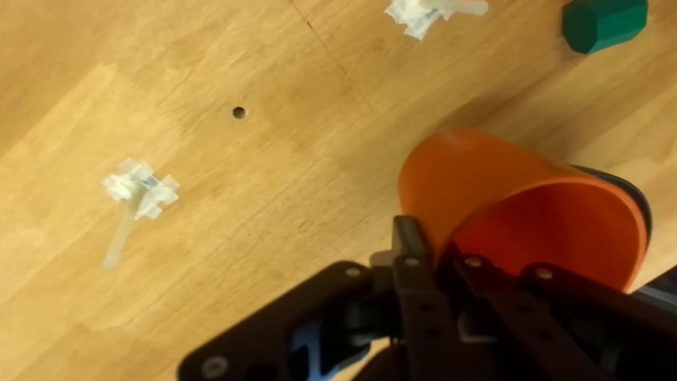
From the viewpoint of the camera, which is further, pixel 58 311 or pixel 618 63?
pixel 58 311

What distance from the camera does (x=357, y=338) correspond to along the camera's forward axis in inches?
4.84

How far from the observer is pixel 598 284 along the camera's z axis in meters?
0.12

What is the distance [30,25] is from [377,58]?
0.746ft

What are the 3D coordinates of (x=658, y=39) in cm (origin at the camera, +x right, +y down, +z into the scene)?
(25.8, -12.2, 34.1)

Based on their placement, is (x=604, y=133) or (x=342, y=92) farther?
(x=604, y=133)

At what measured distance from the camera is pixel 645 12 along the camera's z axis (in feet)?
0.93

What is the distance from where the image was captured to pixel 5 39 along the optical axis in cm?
26.7

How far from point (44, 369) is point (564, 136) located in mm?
528

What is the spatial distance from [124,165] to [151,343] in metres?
0.19

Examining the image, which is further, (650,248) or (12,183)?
(650,248)

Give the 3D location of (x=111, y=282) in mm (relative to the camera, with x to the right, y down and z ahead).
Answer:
(-198, 80, 367)

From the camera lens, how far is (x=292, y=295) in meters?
0.11

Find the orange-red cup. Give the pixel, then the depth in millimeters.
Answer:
[470, 168], 157 millimeters

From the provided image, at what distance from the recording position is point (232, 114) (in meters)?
0.31

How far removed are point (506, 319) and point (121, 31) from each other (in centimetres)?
28.7

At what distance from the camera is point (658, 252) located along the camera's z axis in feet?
1.52

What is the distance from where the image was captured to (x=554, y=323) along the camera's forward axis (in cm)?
9.2
